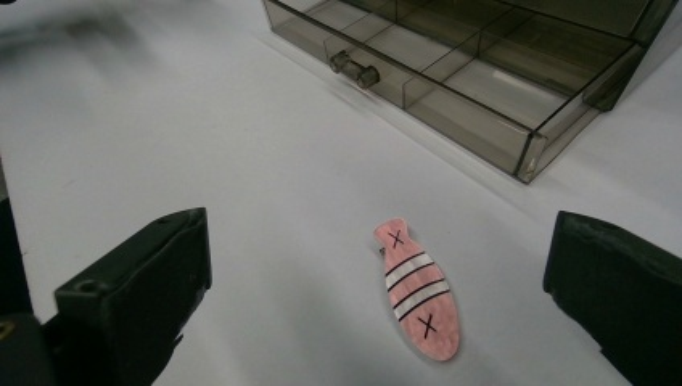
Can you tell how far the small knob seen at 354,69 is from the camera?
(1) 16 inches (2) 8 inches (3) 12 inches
2

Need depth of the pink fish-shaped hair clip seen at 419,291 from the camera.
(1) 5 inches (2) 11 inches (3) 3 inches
1

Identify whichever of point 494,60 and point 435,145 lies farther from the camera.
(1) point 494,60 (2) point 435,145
1

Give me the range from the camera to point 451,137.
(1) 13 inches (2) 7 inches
2

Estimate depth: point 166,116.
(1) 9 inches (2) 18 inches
1

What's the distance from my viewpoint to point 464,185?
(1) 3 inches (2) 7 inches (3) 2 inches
2

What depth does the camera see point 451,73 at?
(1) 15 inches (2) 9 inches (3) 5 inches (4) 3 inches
2

